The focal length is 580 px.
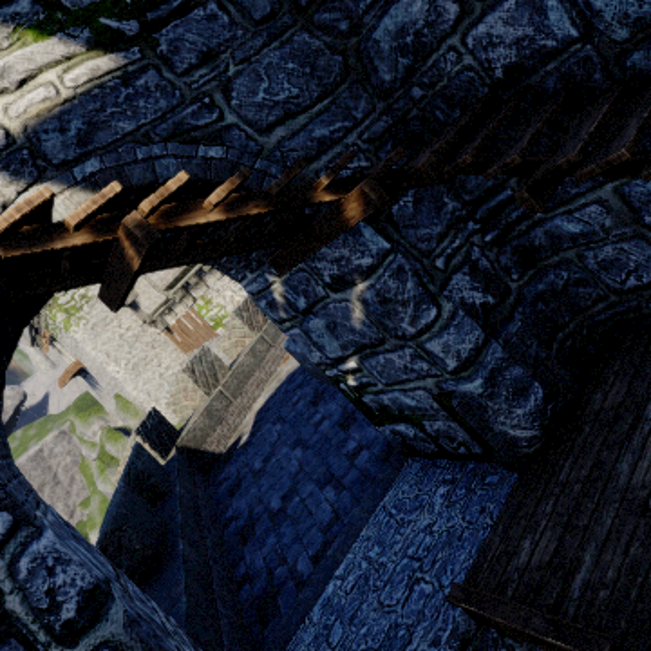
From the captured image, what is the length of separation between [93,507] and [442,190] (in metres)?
52.5

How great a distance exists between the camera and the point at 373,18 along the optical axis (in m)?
4.73

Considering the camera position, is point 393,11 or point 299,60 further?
point 299,60

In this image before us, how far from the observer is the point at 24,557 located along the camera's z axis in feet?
11.4

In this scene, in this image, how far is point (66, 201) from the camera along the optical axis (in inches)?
155

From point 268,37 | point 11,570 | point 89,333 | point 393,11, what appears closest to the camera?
point 11,570

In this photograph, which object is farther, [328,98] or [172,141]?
[328,98]

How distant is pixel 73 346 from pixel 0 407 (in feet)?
122

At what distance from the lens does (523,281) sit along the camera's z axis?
5.63m

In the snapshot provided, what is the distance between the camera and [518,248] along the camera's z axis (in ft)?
18.3

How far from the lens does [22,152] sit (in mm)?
3949

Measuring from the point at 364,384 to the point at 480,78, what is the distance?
10.9 ft

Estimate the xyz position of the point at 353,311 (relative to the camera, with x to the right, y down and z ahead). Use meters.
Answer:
(0.26, -0.16, 5.33)

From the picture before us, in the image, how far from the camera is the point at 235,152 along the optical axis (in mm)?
4532

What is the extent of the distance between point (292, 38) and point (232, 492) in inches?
355

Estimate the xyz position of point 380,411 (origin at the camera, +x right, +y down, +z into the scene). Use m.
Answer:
(0.61, 0.91, 6.63)

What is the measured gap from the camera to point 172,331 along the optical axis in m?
37.5

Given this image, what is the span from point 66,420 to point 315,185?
71.8 meters

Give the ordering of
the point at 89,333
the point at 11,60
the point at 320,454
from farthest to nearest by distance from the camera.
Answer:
1. the point at 89,333
2. the point at 320,454
3. the point at 11,60

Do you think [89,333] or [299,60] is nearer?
[299,60]

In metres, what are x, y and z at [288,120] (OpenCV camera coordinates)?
(-0.33, -1.82, 4.89)

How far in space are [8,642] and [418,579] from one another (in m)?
3.25

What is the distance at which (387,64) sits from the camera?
196 inches
